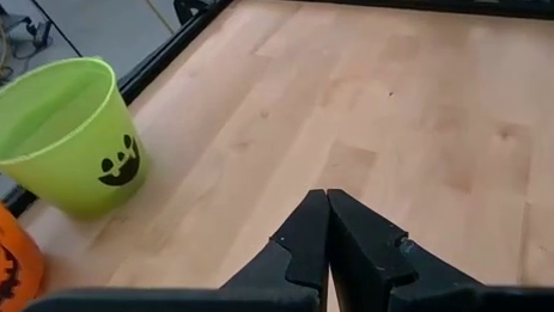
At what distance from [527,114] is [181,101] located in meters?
0.417

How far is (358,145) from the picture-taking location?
41.7 centimetres

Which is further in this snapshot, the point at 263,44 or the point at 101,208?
the point at 263,44

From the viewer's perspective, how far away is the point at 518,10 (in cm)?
50.1

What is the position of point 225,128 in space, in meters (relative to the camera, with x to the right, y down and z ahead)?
(-0.063, -0.034, 0.476)

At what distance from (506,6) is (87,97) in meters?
0.545

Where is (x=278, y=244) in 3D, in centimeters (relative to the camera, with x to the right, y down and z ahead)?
(0.0, 1.6, 7.3)

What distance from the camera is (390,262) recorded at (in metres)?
0.065

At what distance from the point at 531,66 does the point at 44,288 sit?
575 millimetres

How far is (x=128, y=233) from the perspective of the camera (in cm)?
39.9

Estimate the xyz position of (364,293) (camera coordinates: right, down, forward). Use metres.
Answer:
(0.016, 0.024, 0.069)

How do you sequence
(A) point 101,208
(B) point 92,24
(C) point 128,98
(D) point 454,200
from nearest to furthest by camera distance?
(D) point 454,200 → (A) point 101,208 → (C) point 128,98 → (B) point 92,24

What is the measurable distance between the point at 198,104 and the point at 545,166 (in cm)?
39.9

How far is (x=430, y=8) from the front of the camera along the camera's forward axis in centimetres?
55.3

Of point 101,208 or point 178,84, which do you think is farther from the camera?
point 178,84

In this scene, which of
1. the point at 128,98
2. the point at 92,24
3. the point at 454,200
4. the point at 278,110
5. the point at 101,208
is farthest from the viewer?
the point at 92,24

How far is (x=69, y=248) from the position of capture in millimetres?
402

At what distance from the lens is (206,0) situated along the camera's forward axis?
0.655m

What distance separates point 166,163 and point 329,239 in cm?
39.6

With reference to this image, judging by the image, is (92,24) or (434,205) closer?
(434,205)

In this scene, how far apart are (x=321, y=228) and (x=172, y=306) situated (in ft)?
0.157

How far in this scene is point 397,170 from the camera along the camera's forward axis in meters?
0.386

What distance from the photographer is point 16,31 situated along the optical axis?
2898 mm
